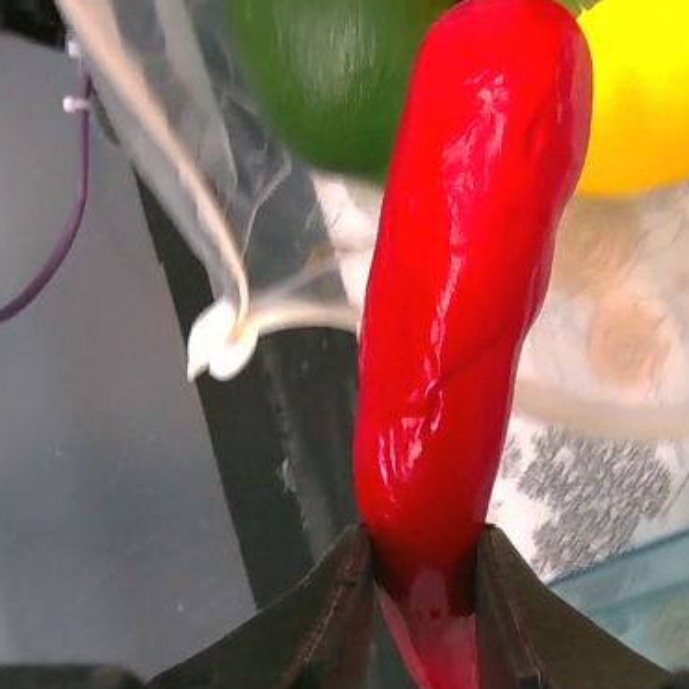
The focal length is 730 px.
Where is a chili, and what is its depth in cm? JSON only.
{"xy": [493, 138], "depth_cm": 11.1}
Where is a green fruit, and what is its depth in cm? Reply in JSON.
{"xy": [324, 60], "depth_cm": 17.3}
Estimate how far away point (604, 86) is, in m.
0.181
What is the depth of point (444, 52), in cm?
11.2
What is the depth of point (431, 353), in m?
0.119
